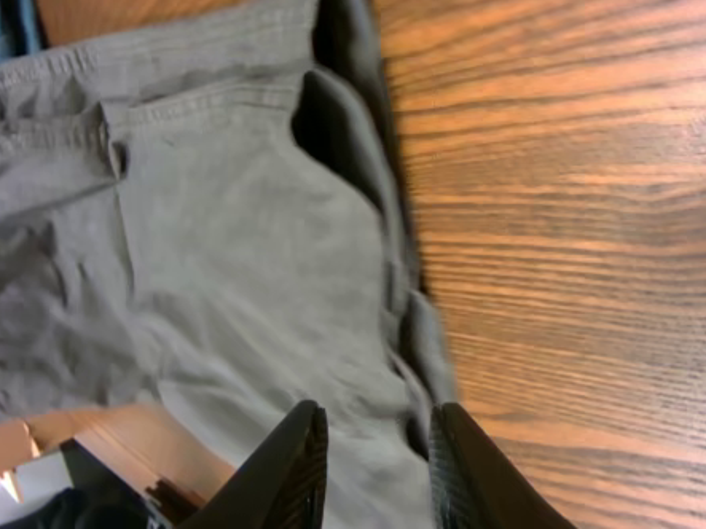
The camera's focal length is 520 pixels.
Horizontally, the grey shorts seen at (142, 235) are offset from the gripper to the left.
The approach-axis offset between the TCP and the grey shorts is 287 millimetres.
